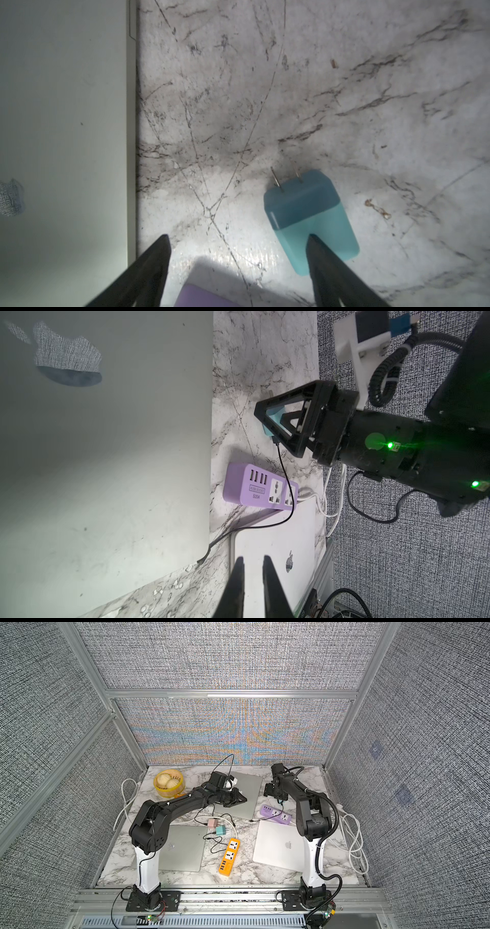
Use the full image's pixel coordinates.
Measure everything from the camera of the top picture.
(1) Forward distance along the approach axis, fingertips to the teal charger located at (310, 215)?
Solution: Roughly 6 mm ahead of the tips.
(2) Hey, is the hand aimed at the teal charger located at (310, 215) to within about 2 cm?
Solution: no
